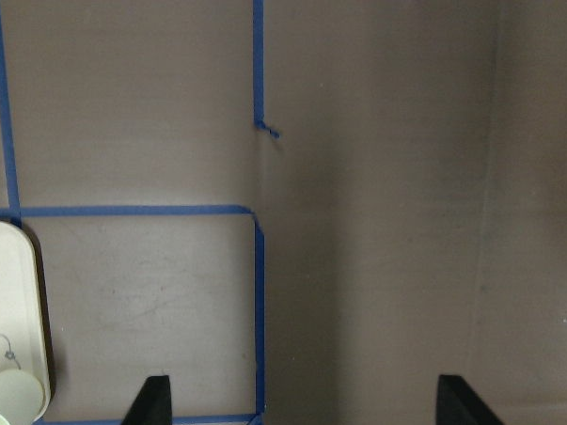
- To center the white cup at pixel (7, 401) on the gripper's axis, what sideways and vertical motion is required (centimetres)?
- Left by 25.8 centimetres and down by 12.8 centimetres
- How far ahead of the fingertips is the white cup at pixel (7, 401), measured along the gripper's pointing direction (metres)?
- Approx. 0.221 metres
